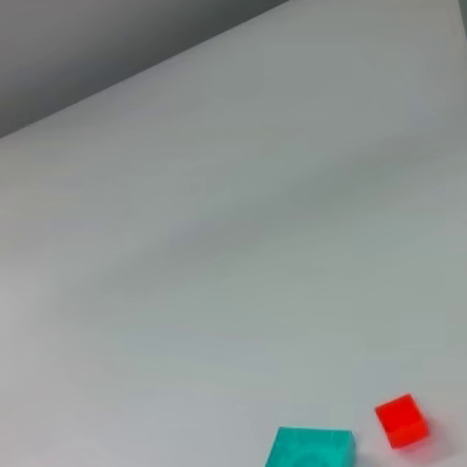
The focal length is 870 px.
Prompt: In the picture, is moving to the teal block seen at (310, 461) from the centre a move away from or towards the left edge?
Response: away from

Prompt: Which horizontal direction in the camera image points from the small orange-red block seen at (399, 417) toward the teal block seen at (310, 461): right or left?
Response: left

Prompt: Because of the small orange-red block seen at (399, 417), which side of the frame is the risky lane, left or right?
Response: right

